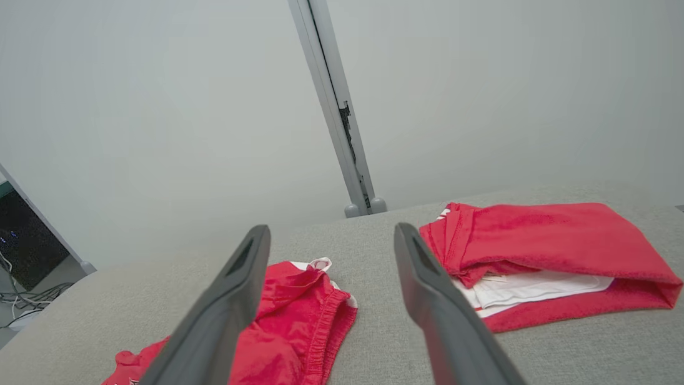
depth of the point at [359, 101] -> 71.5cm
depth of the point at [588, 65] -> 63.7cm
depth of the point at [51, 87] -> 73.8cm
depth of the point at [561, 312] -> 27.8cm
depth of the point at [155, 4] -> 64.5cm
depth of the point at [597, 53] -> 62.4cm
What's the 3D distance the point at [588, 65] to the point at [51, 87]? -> 123.6cm
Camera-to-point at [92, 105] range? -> 75.5cm
